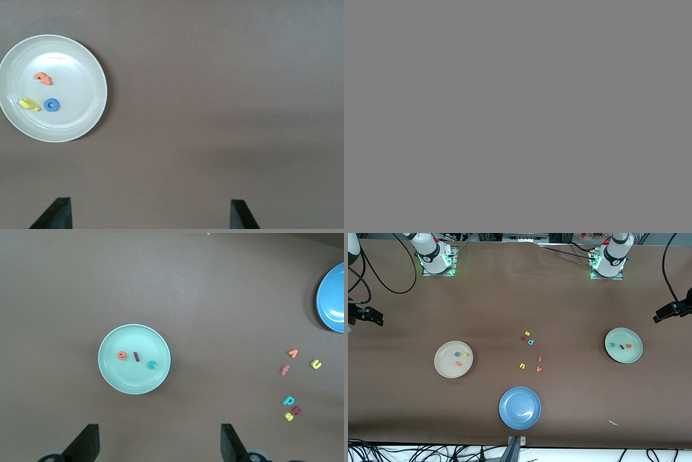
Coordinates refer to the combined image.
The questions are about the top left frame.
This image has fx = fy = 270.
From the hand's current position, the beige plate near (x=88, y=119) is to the left.
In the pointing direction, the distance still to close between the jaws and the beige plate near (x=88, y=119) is 35.2 cm.
